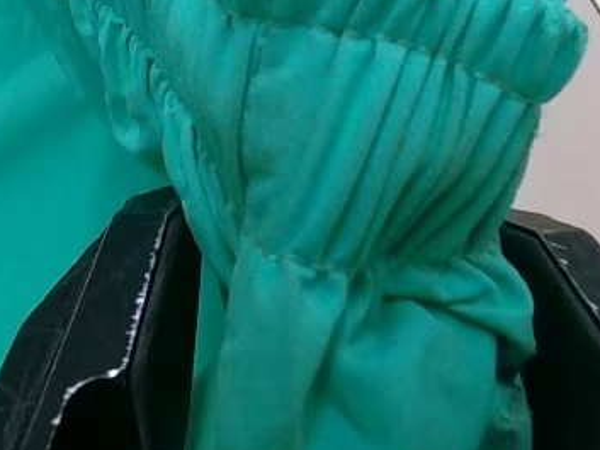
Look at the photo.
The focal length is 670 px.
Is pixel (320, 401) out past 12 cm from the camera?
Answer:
no
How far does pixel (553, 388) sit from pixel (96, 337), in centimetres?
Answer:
4.6 cm
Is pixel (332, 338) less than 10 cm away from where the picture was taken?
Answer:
yes
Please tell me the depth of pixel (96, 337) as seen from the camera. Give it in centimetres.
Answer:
6.3 cm
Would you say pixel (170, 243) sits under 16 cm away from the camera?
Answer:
yes
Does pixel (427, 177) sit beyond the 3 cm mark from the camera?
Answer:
yes
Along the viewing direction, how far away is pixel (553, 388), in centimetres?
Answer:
7.1 cm
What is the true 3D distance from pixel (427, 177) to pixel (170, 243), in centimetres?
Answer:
2.9 cm
